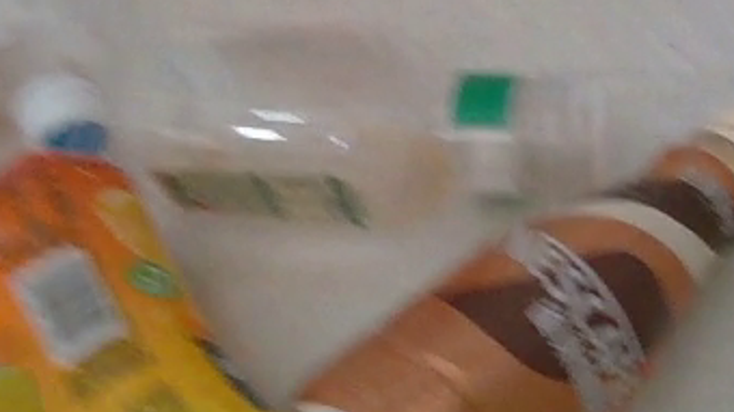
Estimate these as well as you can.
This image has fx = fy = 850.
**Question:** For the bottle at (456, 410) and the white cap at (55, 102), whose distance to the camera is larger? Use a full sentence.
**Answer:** As for the bottle at (456, 410) and the white cap at (55, 102), the farther away is the white cap.

